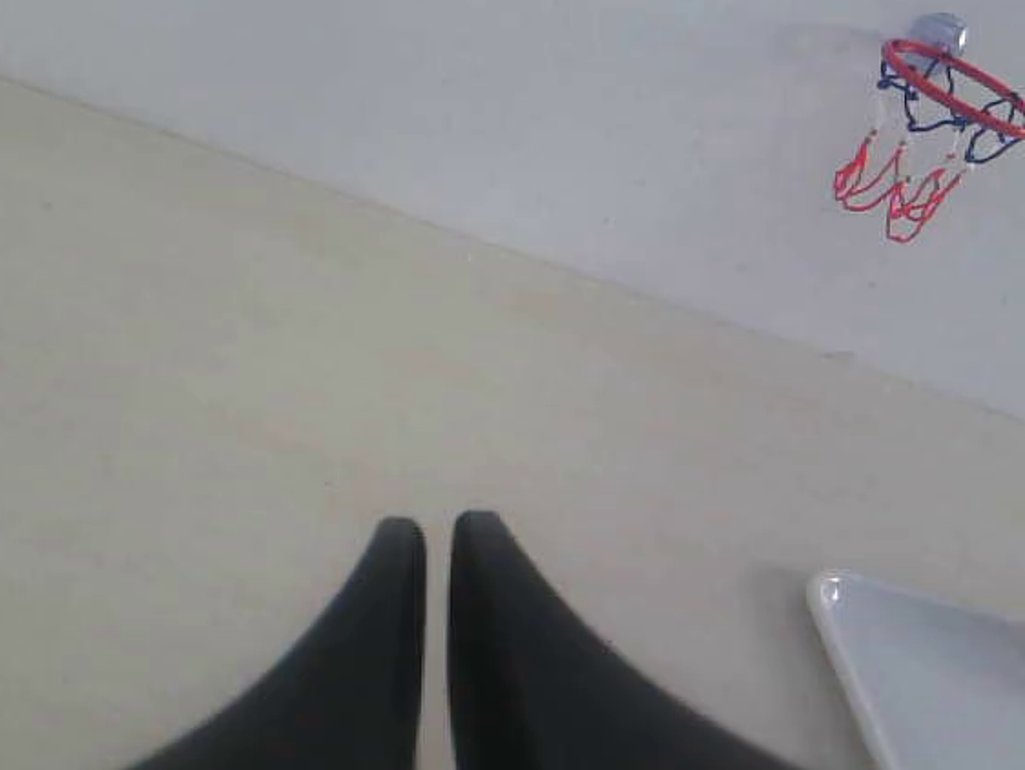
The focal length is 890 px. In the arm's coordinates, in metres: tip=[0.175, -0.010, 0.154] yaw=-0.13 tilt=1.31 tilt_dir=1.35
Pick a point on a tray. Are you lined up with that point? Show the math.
Tray: at (925, 714)
Spot straight below the gripper: below the picture
Offset right in the picture ≈ 0.293 m
Offset up in the picture ≈ 0.164 m
Picture right, in the arm's axes = (cos(yaw), sin(yaw)) = (cos(-0.13), sin(-0.13)) = (0.992, -0.130)
Picture up, in the arm's axes = (-sin(yaw), cos(yaw)) = (0.130, 0.992)
Move = offset right × picture right + offset up × picture up = 0.293 × (0.992, -0.130) + 0.164 × (0.130, 0.992) = (0.312, 0.125) m
Target = tip + move = (0.175, -0.010) + (0.312, 0.125) = (0.487, 0.115) m
Distance to move = √(0.312² + 0.125²) = 0.336 m
Lined up (within 0.02 m)? 0.336 ≥ 0.02, so no
